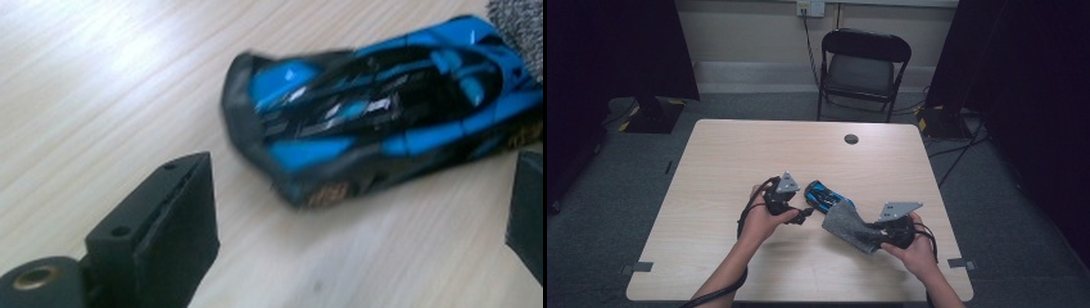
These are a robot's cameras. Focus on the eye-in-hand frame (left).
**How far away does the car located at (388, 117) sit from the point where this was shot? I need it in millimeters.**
160mm

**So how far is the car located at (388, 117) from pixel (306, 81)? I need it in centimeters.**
3.8cm

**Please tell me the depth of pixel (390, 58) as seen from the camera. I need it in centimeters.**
17.1cm

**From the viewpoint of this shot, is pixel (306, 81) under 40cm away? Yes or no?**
Yes

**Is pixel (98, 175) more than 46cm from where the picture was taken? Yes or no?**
No

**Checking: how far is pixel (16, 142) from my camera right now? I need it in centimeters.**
21.4cm

